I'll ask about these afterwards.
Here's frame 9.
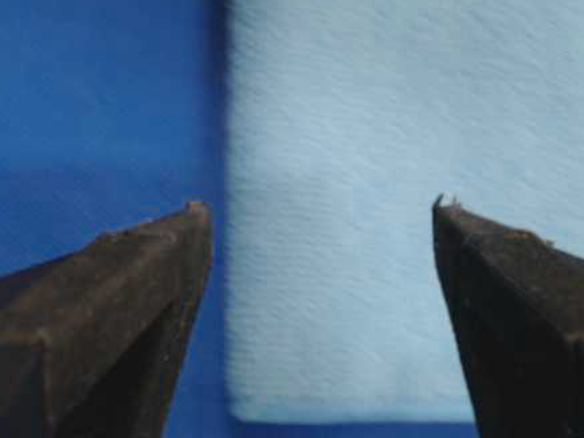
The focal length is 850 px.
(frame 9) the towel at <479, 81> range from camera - 20.0cm.
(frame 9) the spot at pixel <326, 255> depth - 19.7cm.
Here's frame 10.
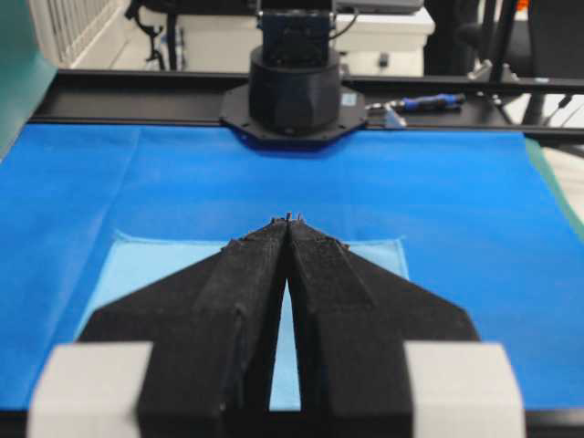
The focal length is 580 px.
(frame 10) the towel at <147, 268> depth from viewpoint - 54.5cm.
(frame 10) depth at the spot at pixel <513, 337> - 48.4cm.
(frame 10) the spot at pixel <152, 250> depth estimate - 56.9cm.
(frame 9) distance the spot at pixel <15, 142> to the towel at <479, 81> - 11.0cm.
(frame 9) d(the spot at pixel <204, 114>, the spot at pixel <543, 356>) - 12.2cm.
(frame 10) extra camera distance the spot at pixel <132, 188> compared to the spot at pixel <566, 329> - 18.1cm.
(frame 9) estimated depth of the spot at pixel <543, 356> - 9.7cm.
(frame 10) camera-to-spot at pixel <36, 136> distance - 78.0cm.
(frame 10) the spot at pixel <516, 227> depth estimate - 61.3cm.
